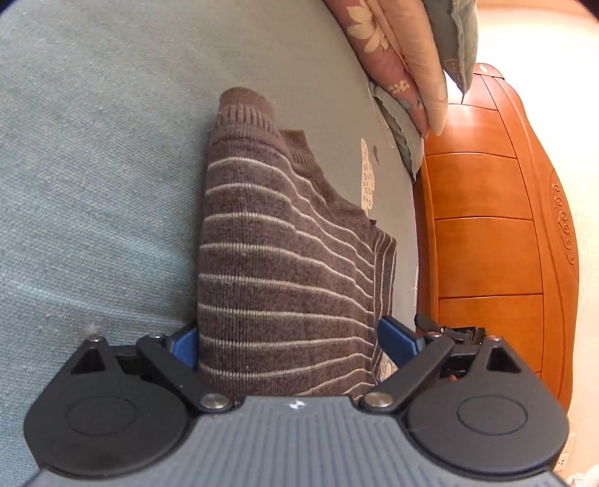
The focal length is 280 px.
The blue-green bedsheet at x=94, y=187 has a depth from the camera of 0.086 m.
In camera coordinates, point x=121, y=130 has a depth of 0.094 m.
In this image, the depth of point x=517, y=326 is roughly 0.630 m.
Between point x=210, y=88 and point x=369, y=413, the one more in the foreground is point x=369, y=413.
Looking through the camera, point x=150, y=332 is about 0.108 m away.
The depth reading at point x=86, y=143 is 0.081 m.
